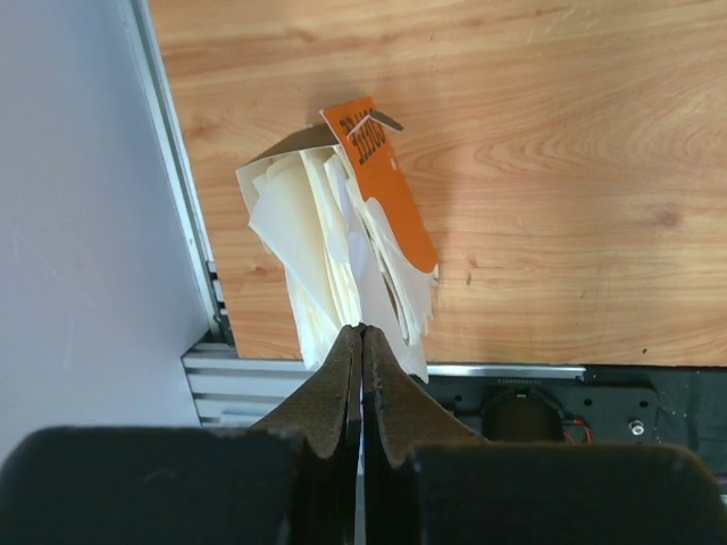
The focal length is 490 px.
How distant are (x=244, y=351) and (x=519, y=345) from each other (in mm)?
244

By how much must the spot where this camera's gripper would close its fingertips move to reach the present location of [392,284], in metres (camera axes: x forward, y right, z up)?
(0.118, 0.016, 0.012)

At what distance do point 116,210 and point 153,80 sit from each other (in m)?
0.110

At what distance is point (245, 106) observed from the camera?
1.185ft

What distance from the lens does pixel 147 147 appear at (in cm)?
41.6

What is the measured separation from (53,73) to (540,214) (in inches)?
13.71

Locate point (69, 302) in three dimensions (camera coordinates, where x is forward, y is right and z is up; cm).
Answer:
(35.0, -21.0, -2.2)

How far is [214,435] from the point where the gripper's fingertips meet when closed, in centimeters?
11.7

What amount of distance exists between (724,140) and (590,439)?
0.243 meters

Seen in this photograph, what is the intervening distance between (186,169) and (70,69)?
0.109 meters

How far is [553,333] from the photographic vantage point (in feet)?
1.238

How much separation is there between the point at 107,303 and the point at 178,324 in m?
0.092

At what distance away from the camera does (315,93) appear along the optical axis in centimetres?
34.6

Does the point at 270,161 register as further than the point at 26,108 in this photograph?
No

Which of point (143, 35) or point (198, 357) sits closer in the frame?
point (143, 35)

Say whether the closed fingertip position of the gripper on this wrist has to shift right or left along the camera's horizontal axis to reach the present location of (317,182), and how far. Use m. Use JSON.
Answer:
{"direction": "left", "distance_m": 0.023}

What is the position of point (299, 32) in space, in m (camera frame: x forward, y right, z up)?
(0.332, -0.043, 0.162)

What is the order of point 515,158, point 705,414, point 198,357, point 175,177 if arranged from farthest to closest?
point 198,357
point 175,177
point 705,414
point 515,158

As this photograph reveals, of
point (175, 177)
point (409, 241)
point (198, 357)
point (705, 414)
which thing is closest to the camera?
point (409, 241)

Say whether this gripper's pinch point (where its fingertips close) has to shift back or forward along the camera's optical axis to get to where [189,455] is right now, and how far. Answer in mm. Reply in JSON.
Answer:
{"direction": "back", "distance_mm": 117}

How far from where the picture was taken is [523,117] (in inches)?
12.65

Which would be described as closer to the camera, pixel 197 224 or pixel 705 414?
pixel 705 414

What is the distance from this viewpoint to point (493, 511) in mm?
30

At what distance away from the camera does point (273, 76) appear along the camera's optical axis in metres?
0.348

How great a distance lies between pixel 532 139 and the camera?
32.5cm

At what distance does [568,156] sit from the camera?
32.4 centimetres

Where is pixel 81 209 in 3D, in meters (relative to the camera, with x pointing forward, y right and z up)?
(0.358, -0.206, 0.046)
